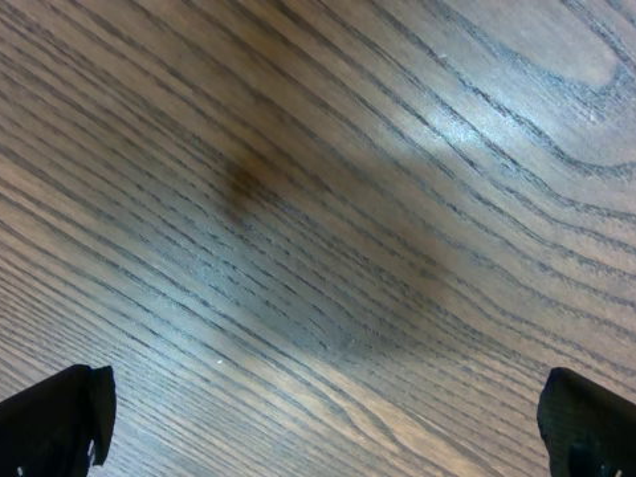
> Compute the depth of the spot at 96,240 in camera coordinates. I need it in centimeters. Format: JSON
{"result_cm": 13.6}
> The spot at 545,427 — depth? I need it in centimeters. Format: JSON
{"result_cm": 9.4}
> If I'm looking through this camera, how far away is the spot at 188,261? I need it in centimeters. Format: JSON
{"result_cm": 13.7}
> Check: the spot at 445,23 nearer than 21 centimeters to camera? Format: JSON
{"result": true}
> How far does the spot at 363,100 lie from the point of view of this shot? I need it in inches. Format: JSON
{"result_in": 4.6}
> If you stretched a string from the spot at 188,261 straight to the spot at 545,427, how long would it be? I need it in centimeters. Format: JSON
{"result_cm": 10.6}
